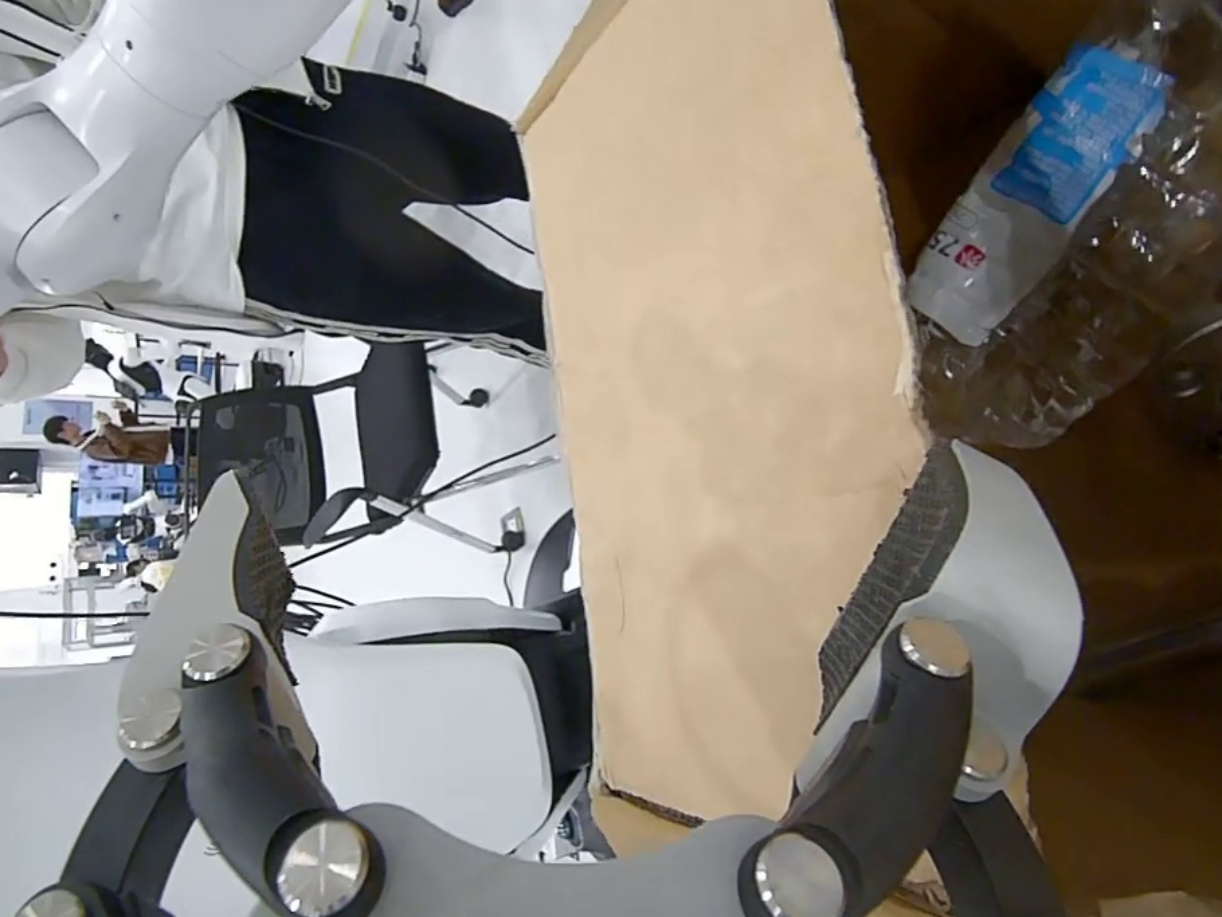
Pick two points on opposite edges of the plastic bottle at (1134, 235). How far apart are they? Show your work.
Physical size ~ 7.4 cm
Edge pixels: (1008, 134), (1211, 297)
Size in the image = sqrt((1211 - 1008)**2 + (297 - 134)**2) = 260 px
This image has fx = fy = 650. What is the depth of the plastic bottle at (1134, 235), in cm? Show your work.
Depth = focal length * physical size / size in the image = 650 * 7.4 / 260 = 18.5 cm
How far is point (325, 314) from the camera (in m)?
0.864
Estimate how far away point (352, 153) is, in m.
0.854
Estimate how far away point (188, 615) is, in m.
0.091
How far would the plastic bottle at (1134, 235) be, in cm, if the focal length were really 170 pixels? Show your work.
Depth = focal length * physical size / size in the image = 170 * 7.4 / 260 = 4.8 cm
